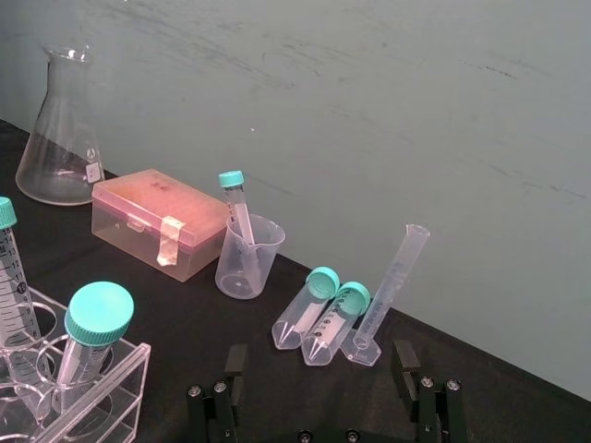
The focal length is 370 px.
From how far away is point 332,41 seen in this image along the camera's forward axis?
23.31 inches

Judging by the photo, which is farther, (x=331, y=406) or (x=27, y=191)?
(x=27, y=191)

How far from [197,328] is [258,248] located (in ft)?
0.280

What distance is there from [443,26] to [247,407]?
22.25 inches

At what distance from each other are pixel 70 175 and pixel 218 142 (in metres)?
0.371

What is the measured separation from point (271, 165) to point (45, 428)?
0.600 metres

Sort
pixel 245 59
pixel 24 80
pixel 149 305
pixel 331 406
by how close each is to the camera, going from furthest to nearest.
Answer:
1. pixel 24 80
2. pixel 245 59
3. pixel 149 305
4. pixel 331 406

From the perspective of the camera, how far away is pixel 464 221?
2.008ft

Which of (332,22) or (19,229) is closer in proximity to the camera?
(19,229)

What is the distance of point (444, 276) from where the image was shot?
654 millimetres

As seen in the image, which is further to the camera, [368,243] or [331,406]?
[368,243]

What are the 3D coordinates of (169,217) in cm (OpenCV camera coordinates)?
(-11.9, -0.9, 33.4)

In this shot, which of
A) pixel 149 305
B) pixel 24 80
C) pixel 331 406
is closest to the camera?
pixel 331 406

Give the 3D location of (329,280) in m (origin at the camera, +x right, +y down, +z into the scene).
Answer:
(0.031, 0.055, 0.378)

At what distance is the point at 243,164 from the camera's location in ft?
2.372

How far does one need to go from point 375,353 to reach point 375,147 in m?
0.387

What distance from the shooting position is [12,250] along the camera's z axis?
174 millimetres

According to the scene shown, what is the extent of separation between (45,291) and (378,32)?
21.91 inches

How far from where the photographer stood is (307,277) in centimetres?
42.4

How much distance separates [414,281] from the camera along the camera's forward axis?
677mm

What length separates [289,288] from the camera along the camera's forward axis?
39.5cm

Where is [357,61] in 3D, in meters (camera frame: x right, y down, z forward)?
(0.096, -0.270, 0.589)

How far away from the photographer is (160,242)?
0.333 m
